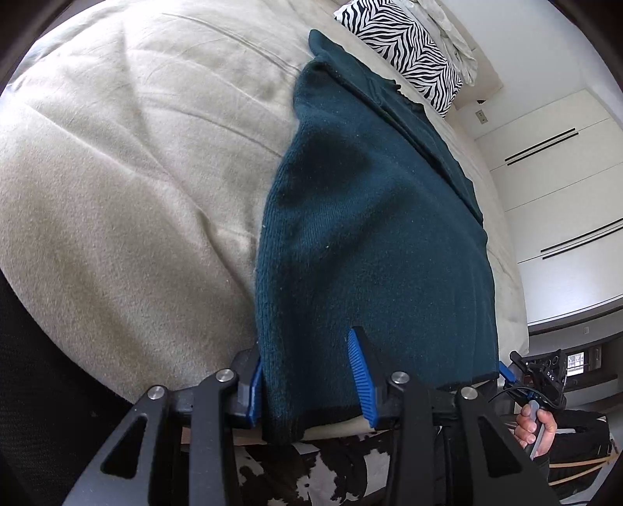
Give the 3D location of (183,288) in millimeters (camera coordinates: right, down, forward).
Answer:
(-58, 9, 96)

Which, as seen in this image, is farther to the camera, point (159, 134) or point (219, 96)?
point (219, 96)

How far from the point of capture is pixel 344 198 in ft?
0.540

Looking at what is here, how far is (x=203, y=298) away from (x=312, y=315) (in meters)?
0.057

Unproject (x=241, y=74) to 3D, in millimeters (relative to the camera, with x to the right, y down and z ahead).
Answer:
(-61, -167, 146)

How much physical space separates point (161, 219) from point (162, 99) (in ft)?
0.307

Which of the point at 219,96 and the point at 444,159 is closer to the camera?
the point at 219,96

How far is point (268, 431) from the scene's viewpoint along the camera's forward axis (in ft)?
0.291

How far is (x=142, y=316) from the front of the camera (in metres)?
0.082

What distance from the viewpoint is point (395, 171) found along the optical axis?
221mm

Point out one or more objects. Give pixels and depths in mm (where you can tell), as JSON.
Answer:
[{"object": "dark teal knit garment", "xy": [373, 233], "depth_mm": 175}, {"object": "beige bed", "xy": [129, 187], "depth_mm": 86}, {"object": "cowhide-pattern rug", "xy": [343, 467], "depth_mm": 160}, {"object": "zebra-striped pillow", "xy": [405, 51]}]

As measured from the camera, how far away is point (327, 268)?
140mm

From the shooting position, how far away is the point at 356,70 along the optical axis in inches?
10.39

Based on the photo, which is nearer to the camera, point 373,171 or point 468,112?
point 373,171

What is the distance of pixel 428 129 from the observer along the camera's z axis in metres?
0.374

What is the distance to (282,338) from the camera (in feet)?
0.342

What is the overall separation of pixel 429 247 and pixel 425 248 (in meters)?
0.011

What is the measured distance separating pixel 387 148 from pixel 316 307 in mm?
205
